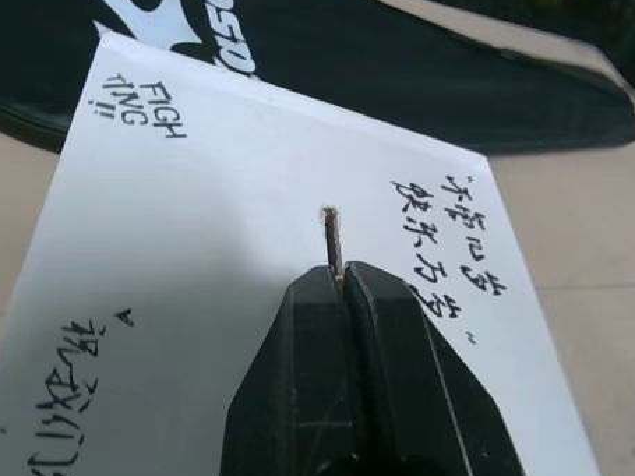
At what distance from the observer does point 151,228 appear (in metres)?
0.109

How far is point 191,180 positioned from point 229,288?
0.028 m

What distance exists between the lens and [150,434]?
0.087m

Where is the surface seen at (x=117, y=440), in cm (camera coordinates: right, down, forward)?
(-3.2, 3.2, 8.5)

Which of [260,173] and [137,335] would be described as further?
[260,173]

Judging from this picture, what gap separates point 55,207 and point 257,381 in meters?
0.065

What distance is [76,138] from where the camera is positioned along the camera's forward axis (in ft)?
0.387

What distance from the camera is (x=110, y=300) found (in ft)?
0.317

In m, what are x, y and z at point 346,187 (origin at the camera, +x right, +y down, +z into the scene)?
(0.007, -0.012, 0.138)

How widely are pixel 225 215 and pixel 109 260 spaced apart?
27 mm

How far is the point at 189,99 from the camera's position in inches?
5.37

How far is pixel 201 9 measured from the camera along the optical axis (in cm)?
38.0

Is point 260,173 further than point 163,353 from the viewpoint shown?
Yes

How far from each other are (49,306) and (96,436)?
0.024m

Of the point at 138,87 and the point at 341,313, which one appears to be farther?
the point at 138,87

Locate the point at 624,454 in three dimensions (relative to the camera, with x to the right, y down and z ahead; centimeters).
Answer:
(18.1, 12.8, 32.9)

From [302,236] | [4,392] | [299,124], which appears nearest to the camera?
[4,392]

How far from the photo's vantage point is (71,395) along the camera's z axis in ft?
0.280

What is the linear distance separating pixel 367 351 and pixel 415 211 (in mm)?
78

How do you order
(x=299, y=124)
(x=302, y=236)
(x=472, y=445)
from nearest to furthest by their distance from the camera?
(x=472, y=445) → (x=302, y=236) → (x=299, y=124)

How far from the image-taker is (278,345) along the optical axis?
70 mm

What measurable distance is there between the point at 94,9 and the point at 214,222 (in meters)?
0.285

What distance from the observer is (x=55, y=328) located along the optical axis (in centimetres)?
9.0
